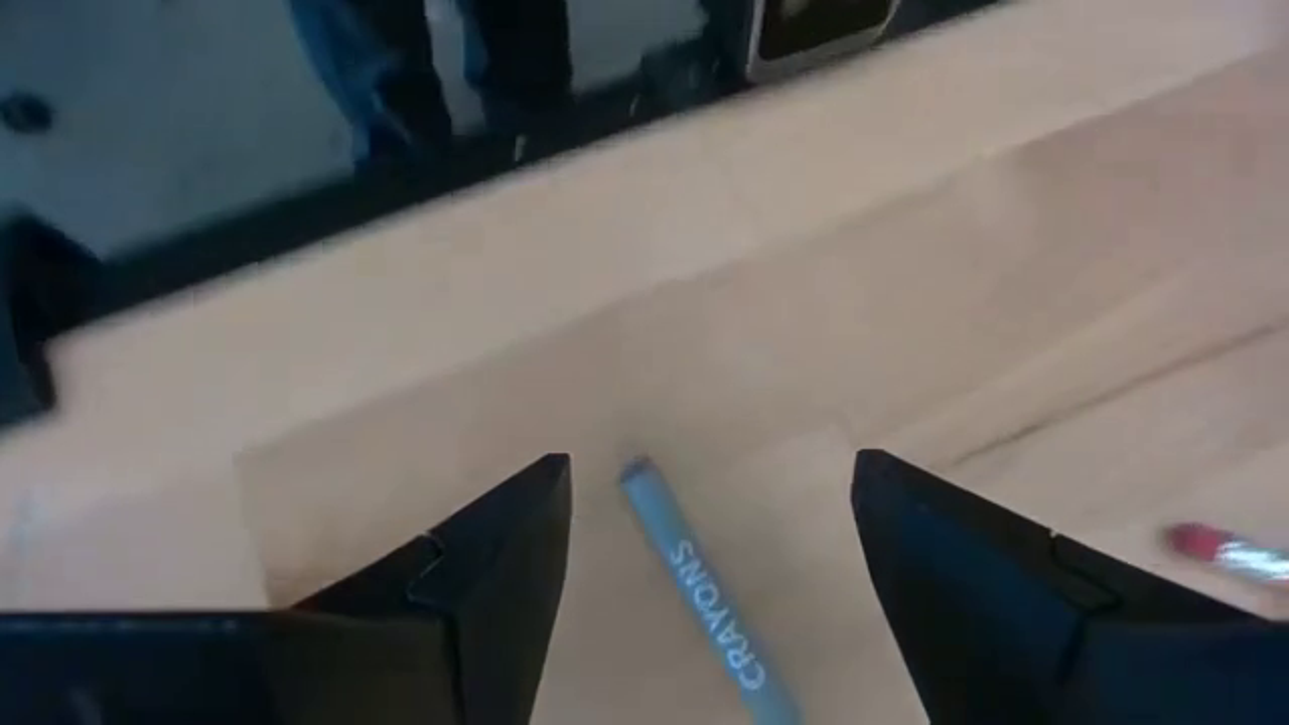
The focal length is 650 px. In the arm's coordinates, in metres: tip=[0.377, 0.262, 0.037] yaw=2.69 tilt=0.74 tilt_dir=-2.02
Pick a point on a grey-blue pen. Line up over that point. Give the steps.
Grey-blue pen: pixel (709, 605)
Going straight down, the gripper lands at: (695, 512)
Error right in the image ≈ 0.003 m
Error up in the image ≈ -0.020 m
Image right, in the arm's axes = (cos(yaw), sin(yaw)) = (cos(2.69), sin(2.69)) = (-0.900, 0.436)
Image up, in the arm's axes = (-sin(yaw), cos(yaw)) = (-0.436, -0.900)
Move = error right × image right + error up × image up = 0.003 × (-0.900, 0.436) + (-0.020) × (-0.436, -0.900) = (0.006, 0.019) m
New position = tip + move = (0.377, 0.262) + (0.006, 0.019) = (0.383, 0.281) m
Length of the move = √(0.006² + 0.019²) = 0.01992 m
Already lined up (within 0.02 m)? 0.01992 < 0.02, so yes
